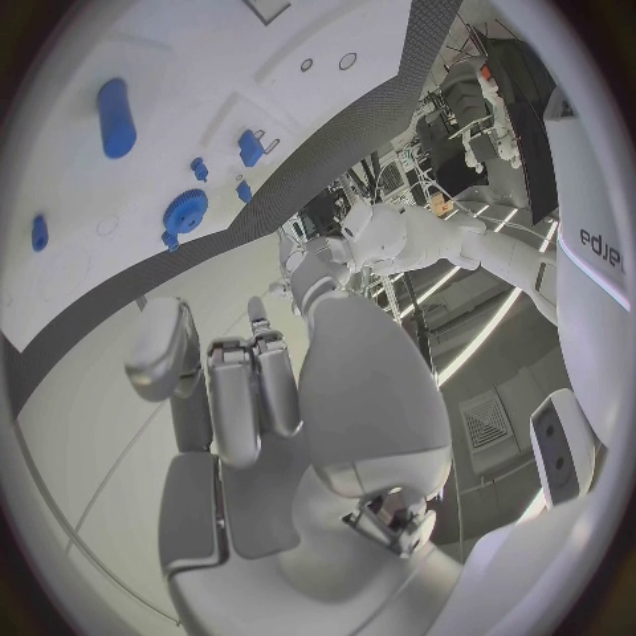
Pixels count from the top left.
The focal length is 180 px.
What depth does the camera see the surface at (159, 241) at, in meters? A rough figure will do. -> around 0.19 m
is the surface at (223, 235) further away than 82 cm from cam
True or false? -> false
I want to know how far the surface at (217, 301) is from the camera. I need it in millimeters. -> around 1064 mm
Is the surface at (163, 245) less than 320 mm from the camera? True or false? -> true
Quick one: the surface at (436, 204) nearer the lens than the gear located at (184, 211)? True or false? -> false
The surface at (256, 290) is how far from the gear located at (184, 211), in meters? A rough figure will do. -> around 1.11 m
